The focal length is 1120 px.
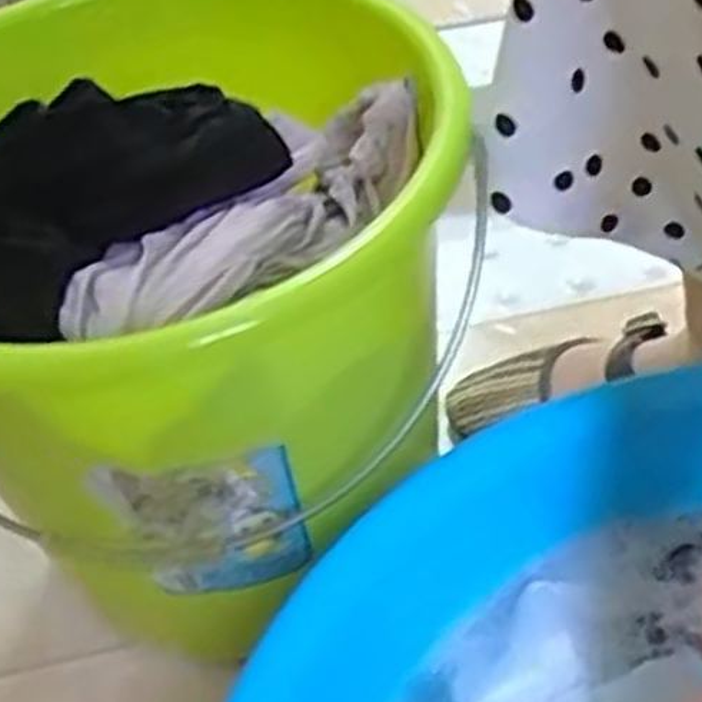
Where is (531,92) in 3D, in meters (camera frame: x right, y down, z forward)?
(0.082, -0.118, 0.499)

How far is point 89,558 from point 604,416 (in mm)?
263

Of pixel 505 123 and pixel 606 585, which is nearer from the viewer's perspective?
pixel 505 123

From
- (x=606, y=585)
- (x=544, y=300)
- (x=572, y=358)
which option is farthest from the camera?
(x=544, y=300)

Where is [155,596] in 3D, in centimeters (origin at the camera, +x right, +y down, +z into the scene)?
(-10.1, 12.9, 60.8)

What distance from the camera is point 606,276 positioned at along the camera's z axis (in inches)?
33.85

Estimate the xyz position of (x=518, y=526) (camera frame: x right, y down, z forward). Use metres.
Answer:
(0.084, 0.088, 0.554)

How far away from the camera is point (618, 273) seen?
86.1 cm

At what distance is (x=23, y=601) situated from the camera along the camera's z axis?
72.0cm

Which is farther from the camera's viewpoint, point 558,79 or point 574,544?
point 574,544

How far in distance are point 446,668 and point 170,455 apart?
0.175 m

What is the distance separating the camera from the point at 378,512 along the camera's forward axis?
1.699ft

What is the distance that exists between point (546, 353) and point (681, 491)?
0.684 ft

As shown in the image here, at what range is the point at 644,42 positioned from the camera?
0.465m

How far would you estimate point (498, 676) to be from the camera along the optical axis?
0.540 m

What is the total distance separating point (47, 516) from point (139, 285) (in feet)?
0.391

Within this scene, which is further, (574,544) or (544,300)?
(544,300)

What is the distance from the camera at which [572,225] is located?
21.89 inches

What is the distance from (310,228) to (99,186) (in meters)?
0.105

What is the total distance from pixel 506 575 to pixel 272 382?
17.3 cm

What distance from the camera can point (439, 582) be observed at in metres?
0.543

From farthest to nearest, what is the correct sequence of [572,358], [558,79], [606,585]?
[572,358]
[606,585]
[558,79]

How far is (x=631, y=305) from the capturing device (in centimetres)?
85.0
